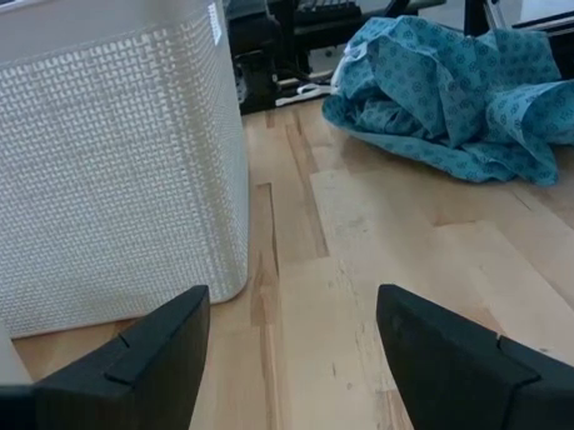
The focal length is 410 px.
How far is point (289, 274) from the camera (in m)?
0.33
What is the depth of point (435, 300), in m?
0.27
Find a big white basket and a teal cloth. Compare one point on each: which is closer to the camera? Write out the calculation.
Big white basket: pixel (50, 160), depth ≈ 25.2 cm
Teal cloth: pixel (457, 99), depth ≈ 37.7 cm
Depths: 25.2 < 37.7
Closer to the camera: big white basket
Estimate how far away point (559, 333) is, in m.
0.23
